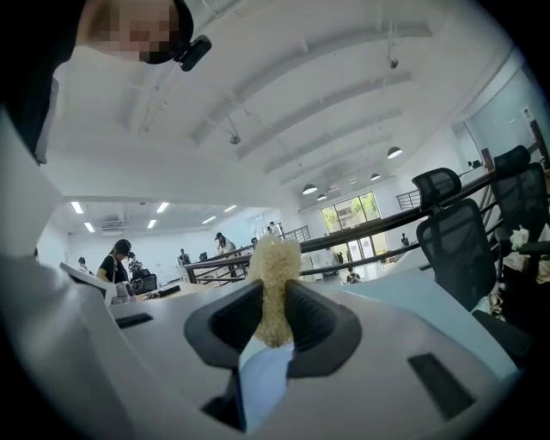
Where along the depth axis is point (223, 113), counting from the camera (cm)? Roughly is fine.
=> Point (223, 113) sits about 203 cm away.
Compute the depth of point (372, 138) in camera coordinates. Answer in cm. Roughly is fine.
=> The camera is 404 cm from point (372, 138).
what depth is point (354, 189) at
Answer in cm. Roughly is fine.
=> It's roughly 609 cm from the lens.
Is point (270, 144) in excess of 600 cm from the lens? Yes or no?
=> No
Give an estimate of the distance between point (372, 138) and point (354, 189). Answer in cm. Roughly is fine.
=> About 274 cm.
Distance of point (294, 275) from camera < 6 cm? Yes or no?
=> No
